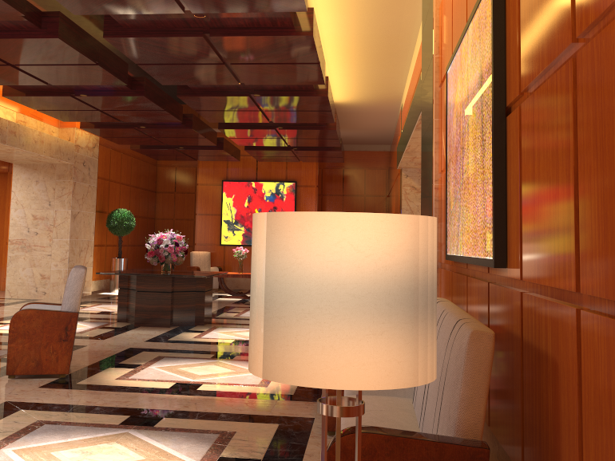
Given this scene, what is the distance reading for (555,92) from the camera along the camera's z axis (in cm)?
249

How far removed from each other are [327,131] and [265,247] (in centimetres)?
1174

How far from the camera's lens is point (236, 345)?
8.50 meters

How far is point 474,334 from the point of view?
2.54 metres

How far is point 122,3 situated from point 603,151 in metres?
5.02

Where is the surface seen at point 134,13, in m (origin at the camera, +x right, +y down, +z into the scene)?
(-1.58, -1.98, 6.27)

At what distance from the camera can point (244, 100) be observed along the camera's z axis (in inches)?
398

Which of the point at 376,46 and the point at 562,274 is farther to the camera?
the point at 376,46

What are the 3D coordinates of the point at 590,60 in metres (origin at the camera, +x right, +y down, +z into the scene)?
(0.84, -0.51, 2.09)

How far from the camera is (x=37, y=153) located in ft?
41.5

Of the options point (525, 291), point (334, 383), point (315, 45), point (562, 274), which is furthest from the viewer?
point (315, 45)

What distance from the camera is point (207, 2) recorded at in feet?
19.6

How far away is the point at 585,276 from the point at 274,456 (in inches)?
99.7

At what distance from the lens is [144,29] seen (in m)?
7.03

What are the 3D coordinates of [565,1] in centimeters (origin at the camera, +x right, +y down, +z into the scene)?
(86, -77, 236)

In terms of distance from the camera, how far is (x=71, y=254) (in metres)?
14.3

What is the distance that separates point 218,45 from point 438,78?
235cm

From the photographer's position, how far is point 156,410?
5.18m

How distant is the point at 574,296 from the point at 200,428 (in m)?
3.04

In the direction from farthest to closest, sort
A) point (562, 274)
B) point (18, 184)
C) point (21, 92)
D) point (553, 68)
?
point (18, 184) → point (21, 92) → point (553, 68) → point (562, 274)

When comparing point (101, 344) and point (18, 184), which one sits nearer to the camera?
point (101, 344)

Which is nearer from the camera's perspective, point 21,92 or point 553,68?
point 553,68

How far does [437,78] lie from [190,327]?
17.8ft
